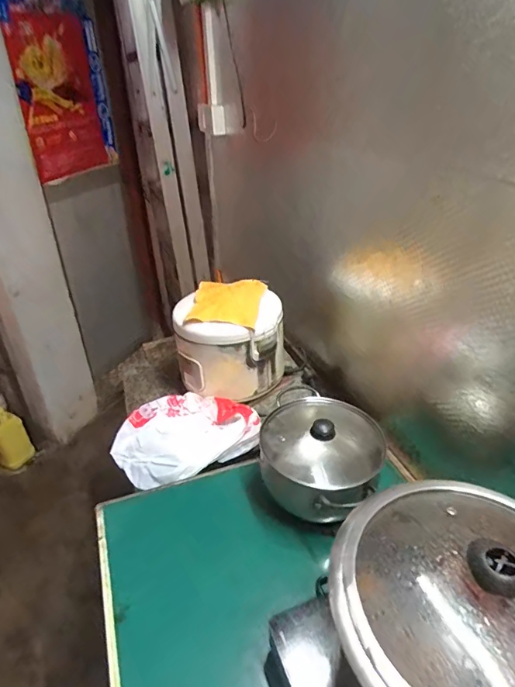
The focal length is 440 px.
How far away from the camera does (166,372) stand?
1261 millimetres

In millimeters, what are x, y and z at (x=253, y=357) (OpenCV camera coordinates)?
(-10, 32, 1022)

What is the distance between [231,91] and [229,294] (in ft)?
3.00

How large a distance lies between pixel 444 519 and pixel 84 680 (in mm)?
1414

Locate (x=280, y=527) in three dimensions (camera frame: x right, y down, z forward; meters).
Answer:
(0.041, 0.332, 0.790)

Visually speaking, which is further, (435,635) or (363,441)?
(363,441)

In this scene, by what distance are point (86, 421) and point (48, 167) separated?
1.21 metres

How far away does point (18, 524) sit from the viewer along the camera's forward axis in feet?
5.88

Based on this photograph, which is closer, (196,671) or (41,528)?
(196,671)

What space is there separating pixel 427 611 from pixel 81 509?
1782 mm

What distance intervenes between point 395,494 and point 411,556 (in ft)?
0.28

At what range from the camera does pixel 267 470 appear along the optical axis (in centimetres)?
82.1

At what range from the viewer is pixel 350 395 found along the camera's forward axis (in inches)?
47.52

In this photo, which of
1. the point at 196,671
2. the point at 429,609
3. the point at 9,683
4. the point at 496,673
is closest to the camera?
the point at 496,673

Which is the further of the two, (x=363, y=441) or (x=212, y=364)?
(x=212, y=364)

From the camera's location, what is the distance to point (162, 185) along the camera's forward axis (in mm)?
1944

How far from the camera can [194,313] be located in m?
1.01

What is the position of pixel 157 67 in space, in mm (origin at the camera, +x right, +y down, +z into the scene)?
(-409, -1125, 1782)

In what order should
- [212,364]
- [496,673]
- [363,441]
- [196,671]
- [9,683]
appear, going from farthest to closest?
[9,683]
[212,364]
[363,441]
[196,671]
[496,673]

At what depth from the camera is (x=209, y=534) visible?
30.90 inches

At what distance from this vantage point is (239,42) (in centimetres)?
153.0

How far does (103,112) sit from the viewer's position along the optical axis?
2.18 meters

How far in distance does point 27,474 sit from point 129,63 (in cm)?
194.9
